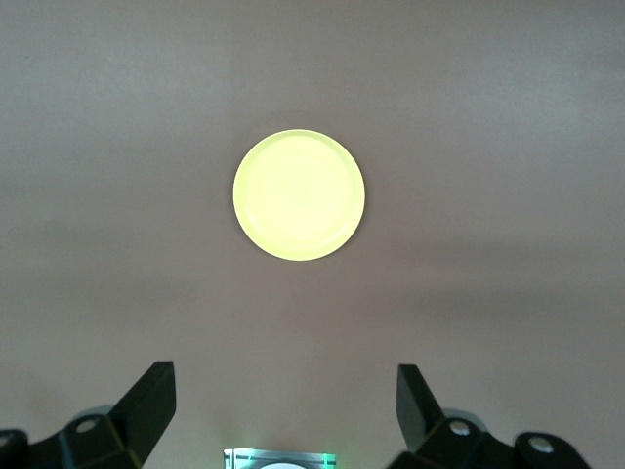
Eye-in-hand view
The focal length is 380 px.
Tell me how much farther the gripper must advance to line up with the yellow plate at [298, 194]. 0.393 metres
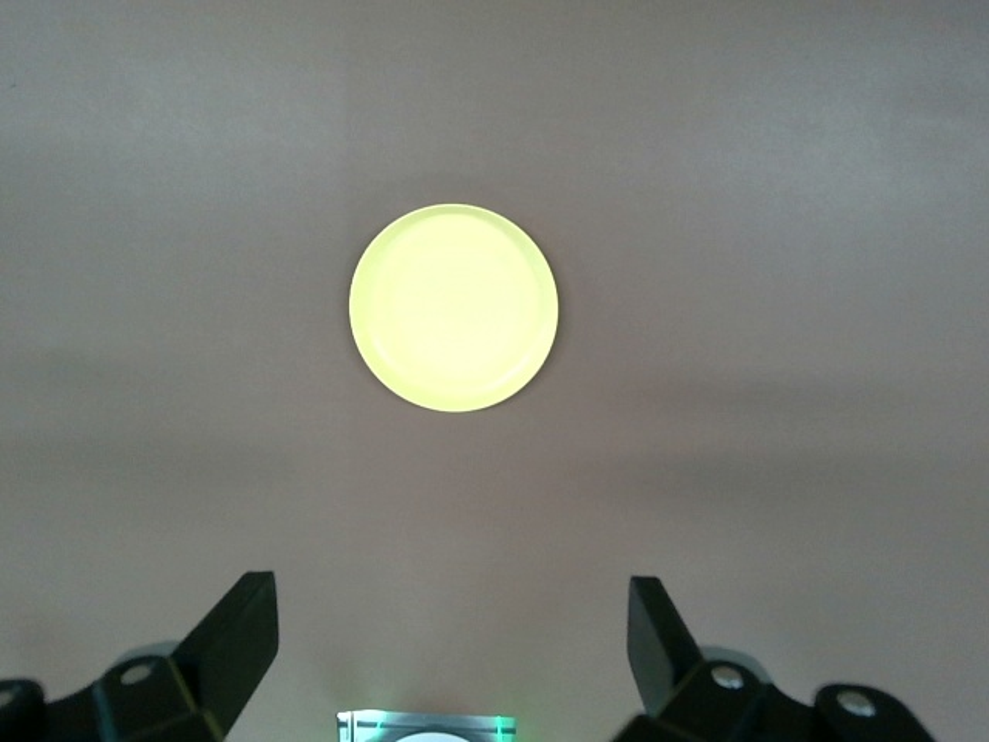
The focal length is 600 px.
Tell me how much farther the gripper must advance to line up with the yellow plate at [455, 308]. 0.393 metres
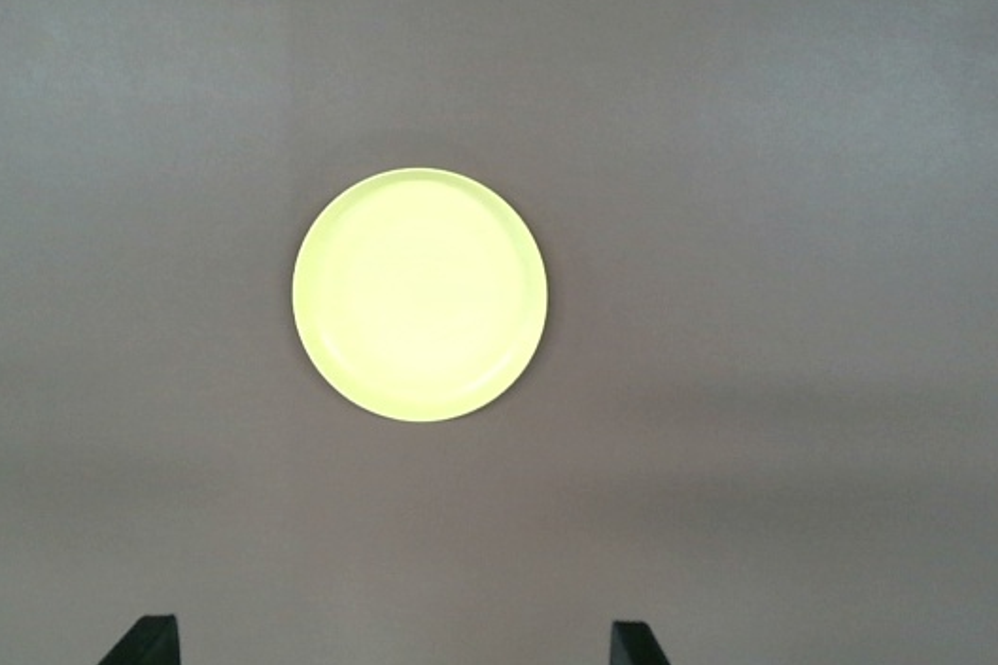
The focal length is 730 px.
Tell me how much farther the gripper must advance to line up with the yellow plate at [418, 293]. 0.394 metres
